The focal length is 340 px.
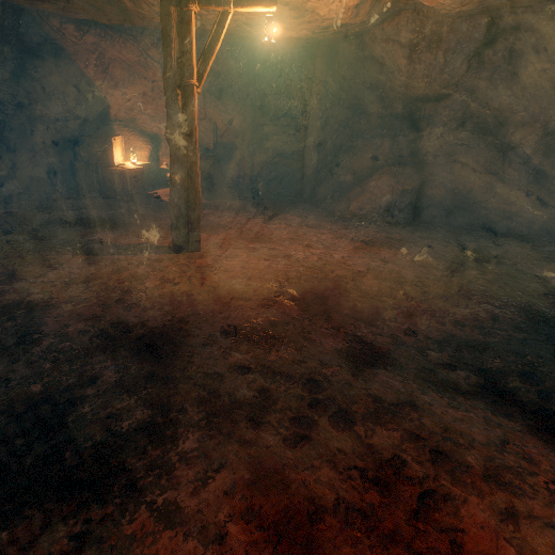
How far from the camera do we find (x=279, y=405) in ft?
10.0

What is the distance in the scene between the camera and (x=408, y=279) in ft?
18.8

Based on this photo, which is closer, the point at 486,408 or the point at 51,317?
the point at 486,408

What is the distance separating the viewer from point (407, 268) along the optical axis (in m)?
6.20

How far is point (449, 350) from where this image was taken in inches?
159

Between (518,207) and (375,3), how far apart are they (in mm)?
6047

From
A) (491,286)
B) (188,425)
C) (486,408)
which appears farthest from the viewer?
(491,286)

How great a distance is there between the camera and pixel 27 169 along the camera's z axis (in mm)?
11017

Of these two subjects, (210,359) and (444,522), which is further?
(210,359)

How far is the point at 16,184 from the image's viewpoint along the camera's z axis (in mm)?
10006

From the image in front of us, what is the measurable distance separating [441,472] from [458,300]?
10.3 ft

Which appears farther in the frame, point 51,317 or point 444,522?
point 51,317

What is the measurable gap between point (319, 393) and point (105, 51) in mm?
13481

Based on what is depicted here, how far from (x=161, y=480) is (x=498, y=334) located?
3.95m

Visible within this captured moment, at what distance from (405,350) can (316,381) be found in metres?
1.32

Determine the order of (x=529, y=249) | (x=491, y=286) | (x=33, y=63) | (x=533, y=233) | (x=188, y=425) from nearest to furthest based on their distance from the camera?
(x=188, y=425) < (x=491, y=286) < (x=529, y=249) < (x=533, y=233) < (x=33, y=63)

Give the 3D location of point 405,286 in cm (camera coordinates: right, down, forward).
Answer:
(199, 12, 550)

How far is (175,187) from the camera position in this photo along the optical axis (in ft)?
19.2

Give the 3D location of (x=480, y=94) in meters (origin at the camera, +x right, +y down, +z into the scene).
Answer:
(5.10, -4.64, 8.53)

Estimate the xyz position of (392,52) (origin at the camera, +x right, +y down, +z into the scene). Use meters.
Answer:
(2.85, -5.64, 8.27)

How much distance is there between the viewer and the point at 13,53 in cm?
992

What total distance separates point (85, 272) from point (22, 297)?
945 mm

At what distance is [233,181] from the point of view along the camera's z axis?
527 inches
